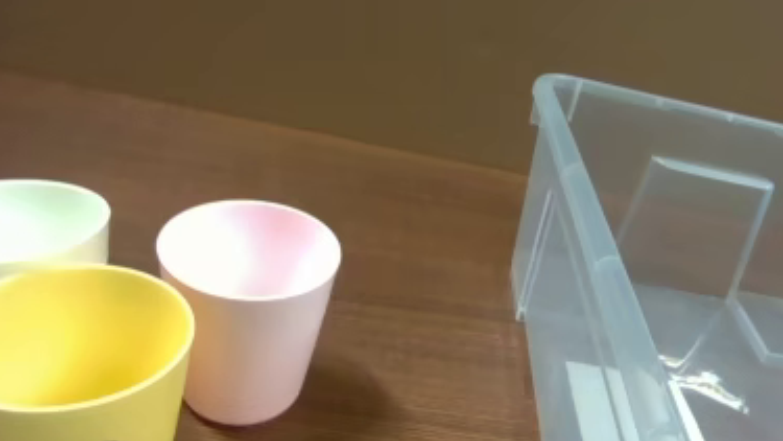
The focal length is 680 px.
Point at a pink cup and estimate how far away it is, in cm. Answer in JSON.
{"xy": [249, 253], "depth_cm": 33.0}
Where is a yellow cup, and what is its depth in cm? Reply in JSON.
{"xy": [59, 347], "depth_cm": 25.4}
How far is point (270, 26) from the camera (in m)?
0.546
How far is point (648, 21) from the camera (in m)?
0.556
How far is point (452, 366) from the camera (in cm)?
37.9
